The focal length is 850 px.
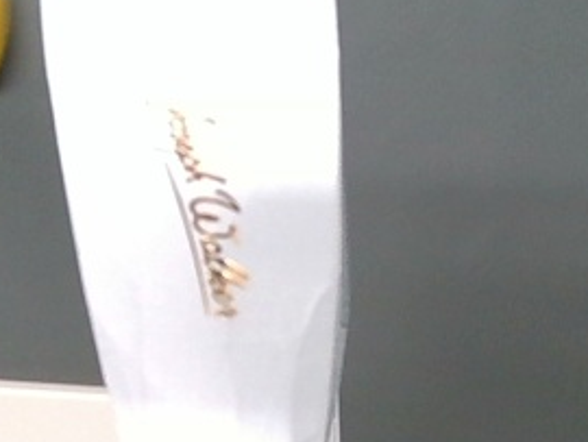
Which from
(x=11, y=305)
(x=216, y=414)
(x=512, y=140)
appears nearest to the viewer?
(x=216, y=414)

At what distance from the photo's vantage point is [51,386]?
63.7 centimetres

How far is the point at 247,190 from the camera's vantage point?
0.373 ft

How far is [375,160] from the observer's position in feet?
1.82

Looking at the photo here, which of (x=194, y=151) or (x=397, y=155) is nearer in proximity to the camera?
(x=194, y=151)

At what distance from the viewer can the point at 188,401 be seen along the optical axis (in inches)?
4.43

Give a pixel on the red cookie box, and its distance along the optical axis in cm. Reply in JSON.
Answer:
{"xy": [197, 212], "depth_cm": 11.3}

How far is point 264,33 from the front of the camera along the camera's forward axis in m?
0.12

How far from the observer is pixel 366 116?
1.802 feet

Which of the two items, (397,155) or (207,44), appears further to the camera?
(397,155)

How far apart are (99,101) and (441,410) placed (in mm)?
496

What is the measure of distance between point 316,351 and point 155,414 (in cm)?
2.4

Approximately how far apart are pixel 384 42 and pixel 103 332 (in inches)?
17.82

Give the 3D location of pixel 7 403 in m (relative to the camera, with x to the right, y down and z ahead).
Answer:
(-0.222, 0.142, 0.645)

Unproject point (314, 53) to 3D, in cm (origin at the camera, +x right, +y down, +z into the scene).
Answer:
(0.3, -2.2, 11.5)

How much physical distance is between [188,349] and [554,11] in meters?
0.47

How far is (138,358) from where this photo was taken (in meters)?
0.11

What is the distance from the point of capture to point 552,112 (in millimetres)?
536
